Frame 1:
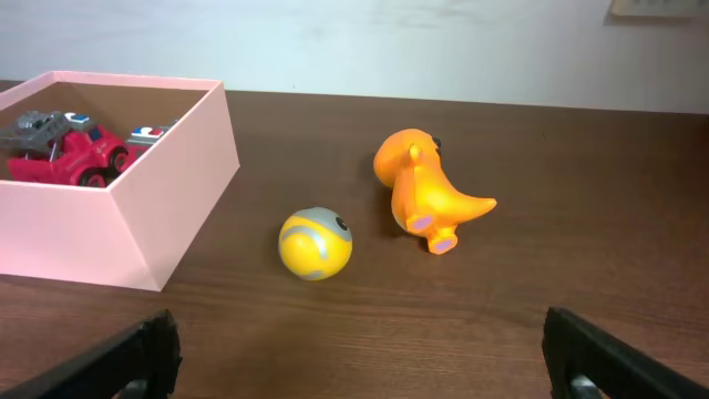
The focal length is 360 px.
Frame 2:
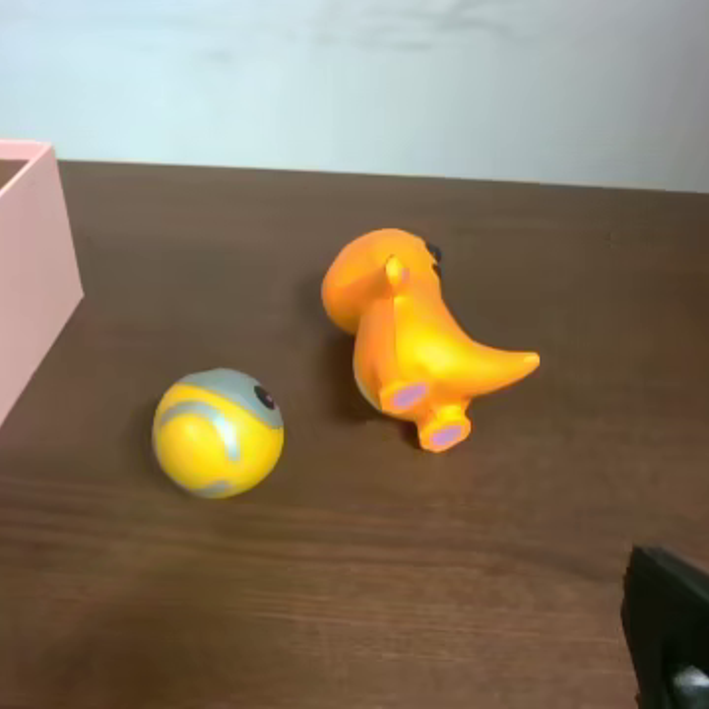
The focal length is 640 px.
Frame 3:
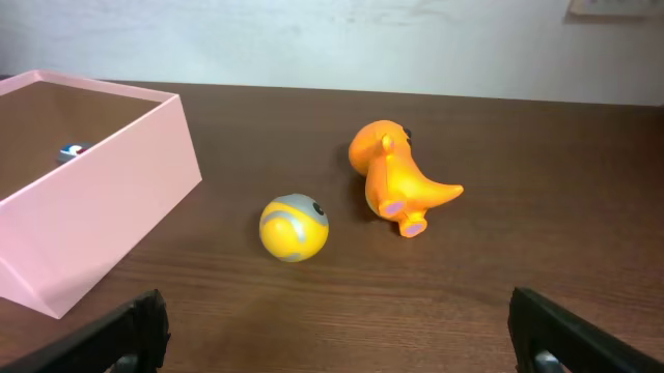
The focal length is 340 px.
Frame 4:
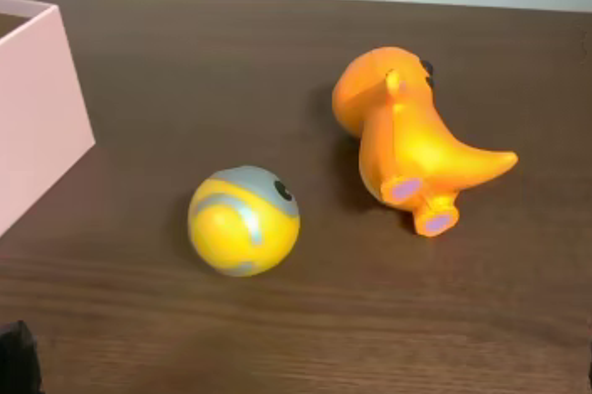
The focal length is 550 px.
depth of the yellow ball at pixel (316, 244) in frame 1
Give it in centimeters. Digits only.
26.1
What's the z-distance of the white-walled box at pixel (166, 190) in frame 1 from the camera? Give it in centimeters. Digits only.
28.1
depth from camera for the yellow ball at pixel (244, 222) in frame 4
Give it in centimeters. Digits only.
27.7
